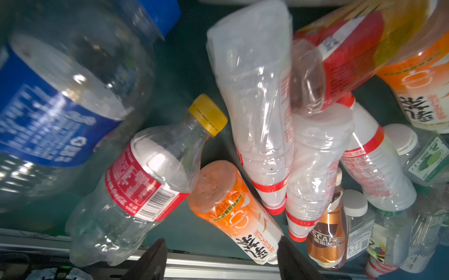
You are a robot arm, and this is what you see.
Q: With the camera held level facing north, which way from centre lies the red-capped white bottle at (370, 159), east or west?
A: East.
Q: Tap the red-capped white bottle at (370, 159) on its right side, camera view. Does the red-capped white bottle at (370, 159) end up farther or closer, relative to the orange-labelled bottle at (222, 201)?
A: Closer.
